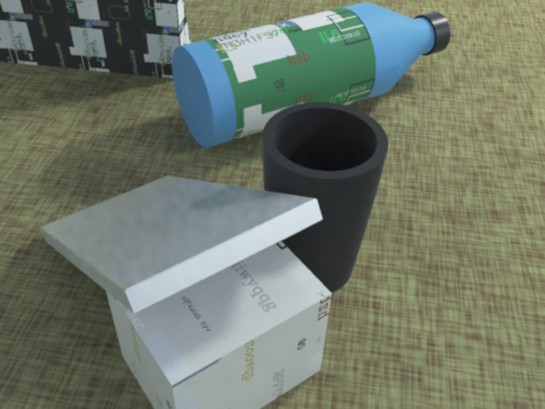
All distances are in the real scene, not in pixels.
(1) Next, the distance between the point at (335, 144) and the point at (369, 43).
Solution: 5.0 inches.
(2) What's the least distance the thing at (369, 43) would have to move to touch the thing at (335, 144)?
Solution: 2.8 inches.
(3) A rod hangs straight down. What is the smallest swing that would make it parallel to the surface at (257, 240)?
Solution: 32 deg.
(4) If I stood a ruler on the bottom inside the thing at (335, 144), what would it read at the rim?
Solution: 3.2 inches.
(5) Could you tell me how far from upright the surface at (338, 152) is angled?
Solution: 3 deg.
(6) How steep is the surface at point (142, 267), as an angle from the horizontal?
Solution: 32 deg.
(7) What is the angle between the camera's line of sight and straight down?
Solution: 47 deg.
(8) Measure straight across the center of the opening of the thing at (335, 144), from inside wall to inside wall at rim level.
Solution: 1.8 inches.
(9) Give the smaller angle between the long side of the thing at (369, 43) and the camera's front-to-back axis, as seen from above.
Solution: 60 deg.
